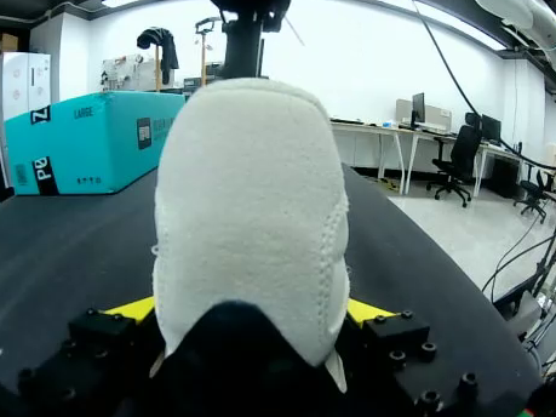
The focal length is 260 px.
> distance from camera to point (105, 201)?
The depth is 0.3 metres.
> Does the camera see point (68, 97) from a shorter distance than point (251, 123)?
nope
> camera to point (350, 301) distance pls
It's roughly 0.1 metres from the lens.
> what depth is point (127, 12) at
I'd say 2.3 metres.
> depth of point (413, 41)
Depth: 2.6 metres.
> Find the distance between point (362, 92) and point (413, 41).
Close to 1.2 metres.
> Give me the depth of point (362, 92).
Around 2.9 metres.
